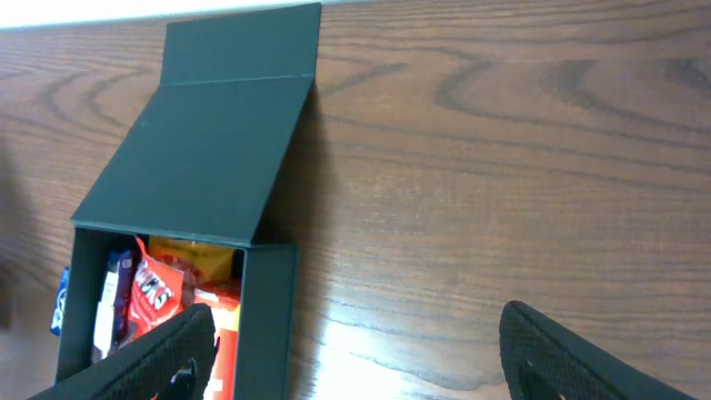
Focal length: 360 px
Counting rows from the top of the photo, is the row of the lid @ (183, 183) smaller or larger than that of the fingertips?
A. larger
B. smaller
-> B.
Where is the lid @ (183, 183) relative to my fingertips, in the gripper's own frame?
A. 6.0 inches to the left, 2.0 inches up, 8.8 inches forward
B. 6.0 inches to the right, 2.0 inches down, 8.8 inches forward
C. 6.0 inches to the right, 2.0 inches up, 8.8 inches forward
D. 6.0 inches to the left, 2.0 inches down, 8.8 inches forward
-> D.
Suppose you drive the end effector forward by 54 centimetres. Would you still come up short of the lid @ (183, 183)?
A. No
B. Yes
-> A.
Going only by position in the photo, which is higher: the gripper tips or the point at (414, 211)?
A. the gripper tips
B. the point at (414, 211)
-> B.
